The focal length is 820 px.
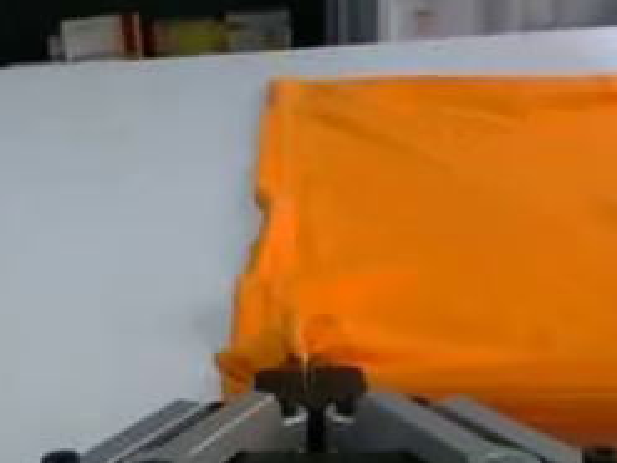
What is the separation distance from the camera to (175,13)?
75.01 inches

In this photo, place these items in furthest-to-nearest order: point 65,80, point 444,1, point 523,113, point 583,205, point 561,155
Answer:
point 444,1
point 65,80
point 523,113
point 561,155
point 583,205

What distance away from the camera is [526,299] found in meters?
0.344

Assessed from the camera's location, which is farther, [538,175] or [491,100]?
[491,100]

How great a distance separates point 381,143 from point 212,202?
11.6 cm

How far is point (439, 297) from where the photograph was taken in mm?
348

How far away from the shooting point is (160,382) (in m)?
0.313

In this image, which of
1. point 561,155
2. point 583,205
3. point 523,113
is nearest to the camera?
point 583,205

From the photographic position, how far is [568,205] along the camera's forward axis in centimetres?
42.0

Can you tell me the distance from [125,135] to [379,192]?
0.193 m

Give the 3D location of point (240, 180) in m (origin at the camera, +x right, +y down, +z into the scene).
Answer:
(-0.040, -0.030, 0.473)

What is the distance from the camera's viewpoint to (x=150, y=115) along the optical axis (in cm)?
57.3

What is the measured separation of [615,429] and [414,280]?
0.107 meters

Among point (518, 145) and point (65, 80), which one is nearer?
point (518, 145)

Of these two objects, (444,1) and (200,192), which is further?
(444,1)

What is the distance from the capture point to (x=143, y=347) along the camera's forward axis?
33.3cm

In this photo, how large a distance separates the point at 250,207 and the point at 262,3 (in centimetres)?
156.4

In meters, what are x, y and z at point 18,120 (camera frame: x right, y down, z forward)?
(-0.211, -0.080, 0.580)

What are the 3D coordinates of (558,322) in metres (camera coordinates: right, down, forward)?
(0.098, 0.035, 0.329)

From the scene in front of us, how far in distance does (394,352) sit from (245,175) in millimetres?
206

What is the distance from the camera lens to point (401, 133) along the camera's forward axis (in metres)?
0.507

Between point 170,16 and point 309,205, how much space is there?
1.591m

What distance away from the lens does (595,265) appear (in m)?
0.370
